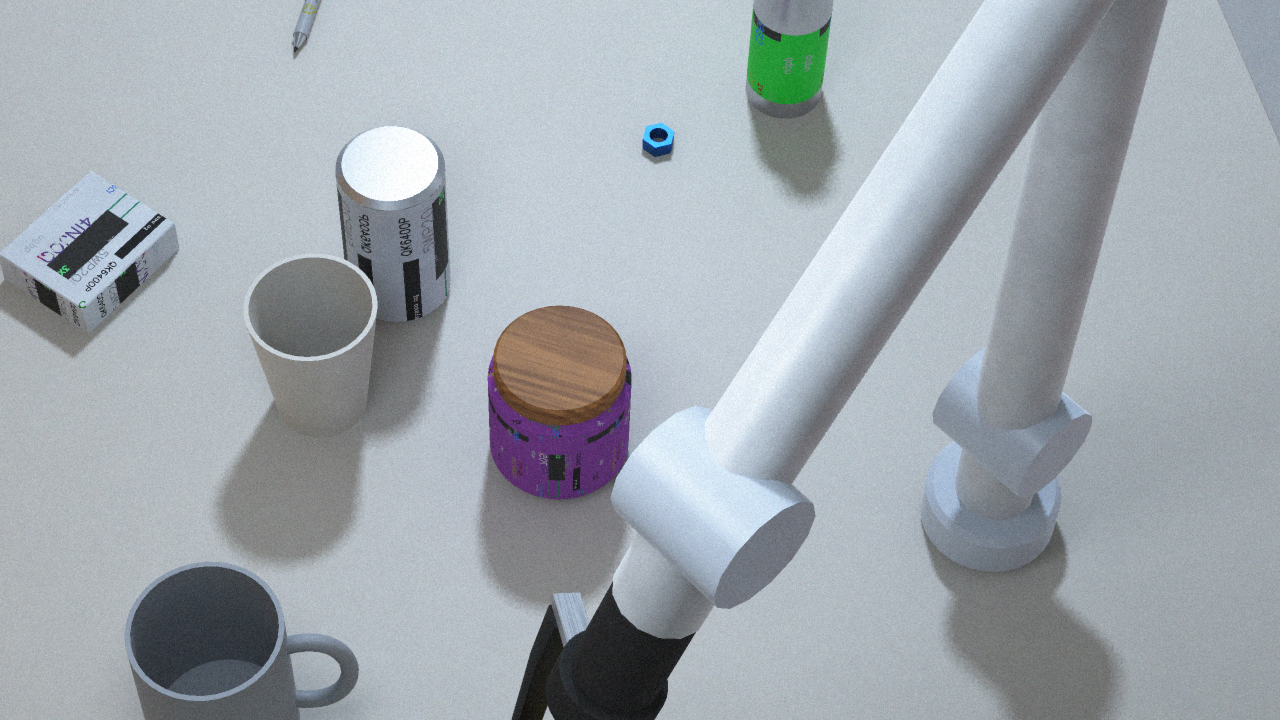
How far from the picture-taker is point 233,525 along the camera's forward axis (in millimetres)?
1569

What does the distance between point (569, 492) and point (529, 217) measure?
0.222 m

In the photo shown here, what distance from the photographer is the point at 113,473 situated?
158.8 centimetres

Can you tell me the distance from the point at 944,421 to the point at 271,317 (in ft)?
1.342

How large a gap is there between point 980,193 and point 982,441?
37.0 cm

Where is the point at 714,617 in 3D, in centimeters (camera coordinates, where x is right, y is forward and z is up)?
(4.4, 154.3, -15.2)

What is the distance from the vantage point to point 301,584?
5.076 feet

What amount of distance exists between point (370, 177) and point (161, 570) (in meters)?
0.264

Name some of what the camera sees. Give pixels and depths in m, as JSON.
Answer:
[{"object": "can", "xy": [396, 219], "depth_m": 1.568}, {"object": "jar", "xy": [559, 402], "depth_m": 1.513}]

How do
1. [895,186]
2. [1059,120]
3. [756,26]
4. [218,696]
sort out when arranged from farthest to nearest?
[756,26] → [218,696] → [1059,120] → [895,186]

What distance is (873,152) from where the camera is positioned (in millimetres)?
1750

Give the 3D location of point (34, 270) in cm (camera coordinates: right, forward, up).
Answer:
(-37.9, 164.0, 5.6)

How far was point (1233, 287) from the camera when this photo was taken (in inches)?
66.69

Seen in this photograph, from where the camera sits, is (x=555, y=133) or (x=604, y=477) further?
(x=555, y=133)

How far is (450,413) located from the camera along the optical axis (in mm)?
1620

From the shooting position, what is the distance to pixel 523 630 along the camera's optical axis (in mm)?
1534

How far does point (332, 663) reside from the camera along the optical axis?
151.8 centimetres

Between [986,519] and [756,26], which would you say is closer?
[986,519]
